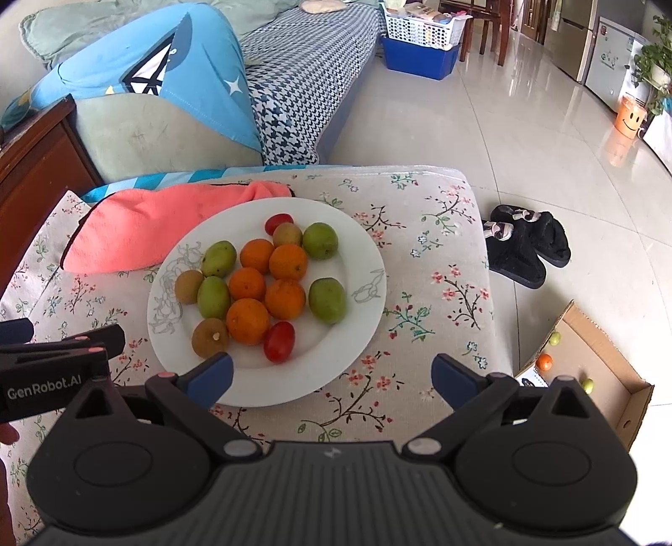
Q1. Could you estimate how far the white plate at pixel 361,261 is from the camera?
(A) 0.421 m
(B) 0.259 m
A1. (B) 0.259 m

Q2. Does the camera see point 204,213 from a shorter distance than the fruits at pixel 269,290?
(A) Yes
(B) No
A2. (B) No

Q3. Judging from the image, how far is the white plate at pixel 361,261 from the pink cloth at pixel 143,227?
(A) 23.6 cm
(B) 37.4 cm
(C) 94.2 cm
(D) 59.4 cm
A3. (A) 23.6 cm

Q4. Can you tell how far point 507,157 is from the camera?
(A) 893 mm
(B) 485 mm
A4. (A) 893 mm

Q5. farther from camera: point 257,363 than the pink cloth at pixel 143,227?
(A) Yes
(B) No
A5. (B) No

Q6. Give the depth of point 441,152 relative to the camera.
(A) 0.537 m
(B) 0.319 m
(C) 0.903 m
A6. (C) 0.903 m

